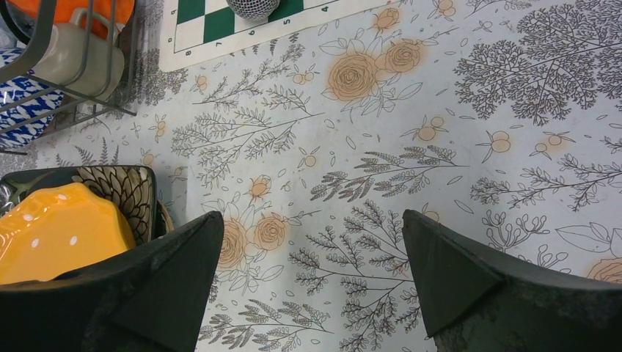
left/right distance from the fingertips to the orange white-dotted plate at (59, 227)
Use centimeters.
22 to the left
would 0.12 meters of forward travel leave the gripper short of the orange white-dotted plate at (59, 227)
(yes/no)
no
